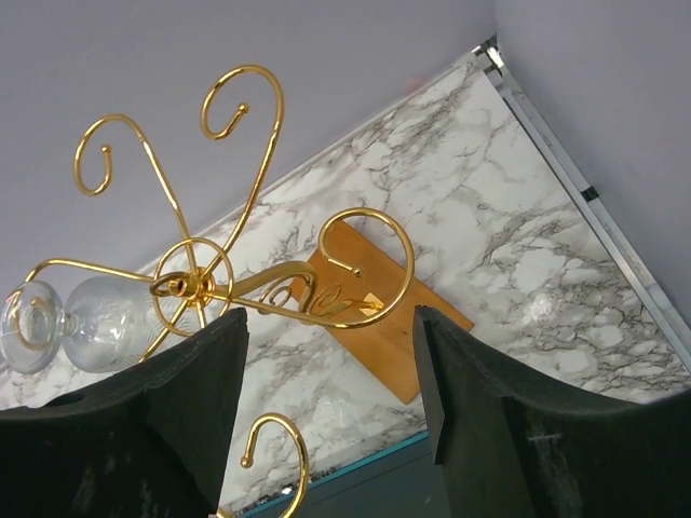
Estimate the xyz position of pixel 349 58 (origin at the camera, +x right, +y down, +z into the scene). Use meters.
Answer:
(0.000, -0.230, 0.477)

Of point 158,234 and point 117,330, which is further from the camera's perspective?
point 158,234

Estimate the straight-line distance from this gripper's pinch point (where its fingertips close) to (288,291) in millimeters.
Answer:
439

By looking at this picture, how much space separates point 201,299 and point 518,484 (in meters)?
0.211

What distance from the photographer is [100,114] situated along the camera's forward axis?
16.35 inches

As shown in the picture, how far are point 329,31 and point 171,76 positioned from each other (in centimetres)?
16.6

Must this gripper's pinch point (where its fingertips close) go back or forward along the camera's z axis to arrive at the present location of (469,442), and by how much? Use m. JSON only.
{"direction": "back", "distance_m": 0.062}

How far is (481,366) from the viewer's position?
9.0cm

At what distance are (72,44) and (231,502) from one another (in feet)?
1.825

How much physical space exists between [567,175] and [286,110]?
0.336 metres

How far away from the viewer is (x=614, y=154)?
0.401m

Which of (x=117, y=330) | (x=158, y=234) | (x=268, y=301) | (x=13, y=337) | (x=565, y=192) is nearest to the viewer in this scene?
(x=13, y=337)

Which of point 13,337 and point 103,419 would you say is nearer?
point 103,419

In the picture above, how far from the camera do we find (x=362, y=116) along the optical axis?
0.576 metres

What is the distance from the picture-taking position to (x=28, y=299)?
252 millimetres

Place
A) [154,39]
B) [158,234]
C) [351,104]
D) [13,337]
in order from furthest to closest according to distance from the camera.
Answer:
[158,234]
[351,104]
[154,39]
[13,337]

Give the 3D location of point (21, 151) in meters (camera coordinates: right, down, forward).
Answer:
(-0.327, -0.110, 0.417)

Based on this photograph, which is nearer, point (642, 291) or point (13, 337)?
point (13, 337)

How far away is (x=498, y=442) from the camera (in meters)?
0.069

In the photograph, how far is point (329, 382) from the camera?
542 mm

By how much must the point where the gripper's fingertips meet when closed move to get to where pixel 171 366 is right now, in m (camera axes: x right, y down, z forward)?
(-0.033, 0.004, -0.056)

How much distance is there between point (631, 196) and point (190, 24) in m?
0.444

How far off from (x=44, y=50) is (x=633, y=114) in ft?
1.570

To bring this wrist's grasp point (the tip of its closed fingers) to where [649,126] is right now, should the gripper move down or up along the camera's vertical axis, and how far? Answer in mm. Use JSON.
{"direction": "up", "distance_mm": 124}

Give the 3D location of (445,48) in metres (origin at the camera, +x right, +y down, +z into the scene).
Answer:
(0.120, -0.265, 0.521)

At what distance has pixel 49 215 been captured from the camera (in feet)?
1.685

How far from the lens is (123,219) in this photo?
580mm
